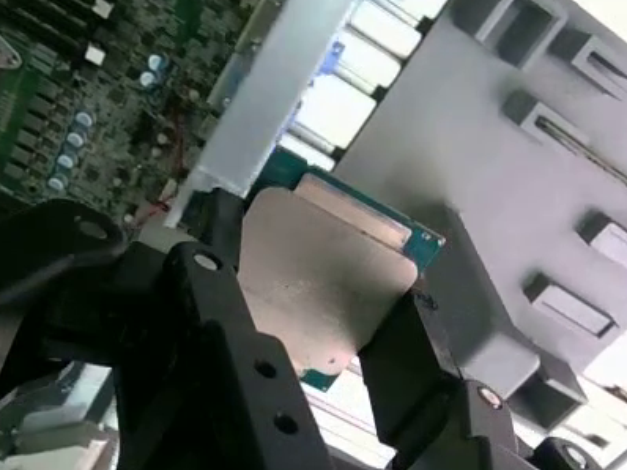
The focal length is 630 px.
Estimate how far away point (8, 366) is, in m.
0.096
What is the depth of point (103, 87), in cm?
32.1
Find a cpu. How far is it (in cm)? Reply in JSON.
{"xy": [323, 257], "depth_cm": 14.1}
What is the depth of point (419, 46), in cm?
31.8
